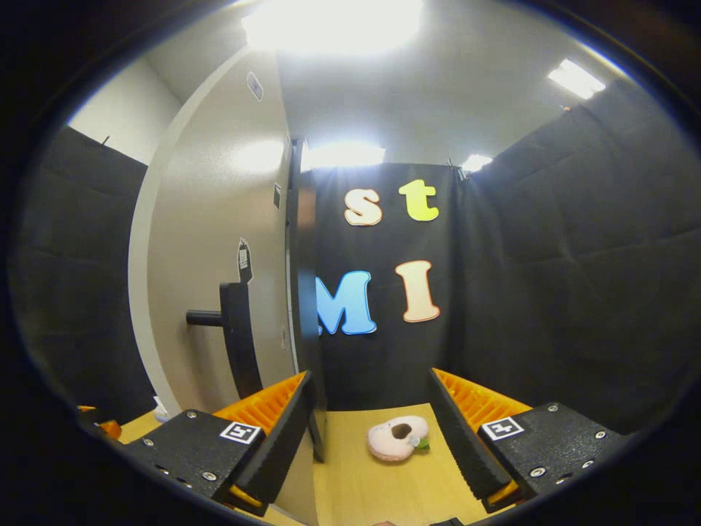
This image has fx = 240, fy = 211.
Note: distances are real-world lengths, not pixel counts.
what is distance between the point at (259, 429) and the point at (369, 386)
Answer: about 35 inches
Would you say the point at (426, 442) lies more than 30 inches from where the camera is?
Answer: no
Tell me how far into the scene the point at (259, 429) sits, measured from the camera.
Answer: about 3 inches
